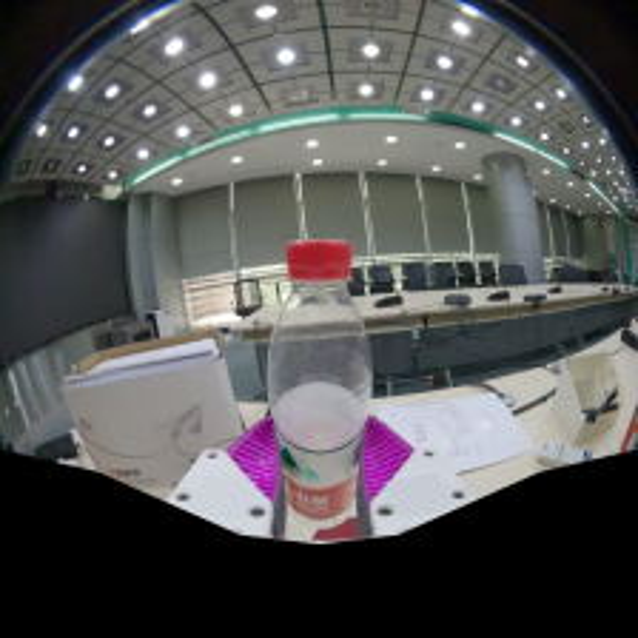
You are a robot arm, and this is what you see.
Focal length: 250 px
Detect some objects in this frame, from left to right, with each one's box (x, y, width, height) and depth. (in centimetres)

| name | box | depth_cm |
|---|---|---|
| white cardboard box | [60, 330, 182, 160] | 26.7 |
| black office chair | [234, 279, 28, 40] | 468.5 |
| black office chair | [367, 265, 29, 28] | 485.1 |
| white paper sheet | [379, 393, 151, 80] | 35.8 |
| black office chair | [402, 262, 25, 29] | 472.6 |
| black office chair | [433, 262, 23, 29] | 467.6 |
| black office chair | [456, 262, 20, 26] | 499.5 |
| black office chair | [478, 262, 18, 23] | 493.4 |
| black office chair | [498, 265, 29, 20] | 254.8 |

